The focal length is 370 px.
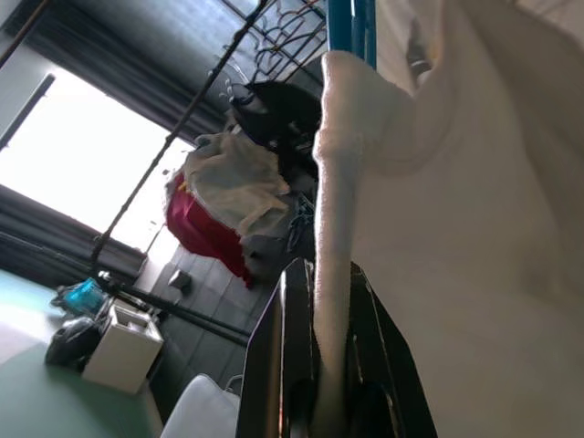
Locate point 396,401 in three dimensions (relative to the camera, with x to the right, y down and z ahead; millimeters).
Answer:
(17, 32, 63)

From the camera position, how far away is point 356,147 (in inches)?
3.36

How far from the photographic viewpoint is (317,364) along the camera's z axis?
0.222ft

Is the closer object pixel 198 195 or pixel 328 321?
pixel 328 321

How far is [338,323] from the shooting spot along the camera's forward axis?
0.236ft

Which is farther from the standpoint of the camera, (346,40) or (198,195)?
(198,195)

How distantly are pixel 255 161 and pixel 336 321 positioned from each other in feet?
3.554

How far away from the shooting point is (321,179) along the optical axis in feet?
0.276

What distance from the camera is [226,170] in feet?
3.321

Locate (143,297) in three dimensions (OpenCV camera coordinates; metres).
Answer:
(-0.361, 0.193, 0.875)

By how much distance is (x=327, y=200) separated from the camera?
0.263 feet

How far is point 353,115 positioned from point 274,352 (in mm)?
58

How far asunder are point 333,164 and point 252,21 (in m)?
1.164

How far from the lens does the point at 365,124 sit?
96 millimetres

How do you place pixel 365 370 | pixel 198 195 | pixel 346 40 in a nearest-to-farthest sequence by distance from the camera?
pixel 365 370 → pixel 346 40 → pixel 198 195

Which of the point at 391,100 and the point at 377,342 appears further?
the point at 391,100

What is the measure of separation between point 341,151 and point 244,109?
3.537 feet

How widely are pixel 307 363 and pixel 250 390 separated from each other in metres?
0.012

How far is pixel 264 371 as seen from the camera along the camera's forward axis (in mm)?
67

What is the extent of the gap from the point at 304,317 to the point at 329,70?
6.4cm

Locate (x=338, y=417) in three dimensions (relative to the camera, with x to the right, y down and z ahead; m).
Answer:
(0.008, 0.037, 0.067)

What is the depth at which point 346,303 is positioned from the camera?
0.074 m

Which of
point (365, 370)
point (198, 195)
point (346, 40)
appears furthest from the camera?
point (198, 195)
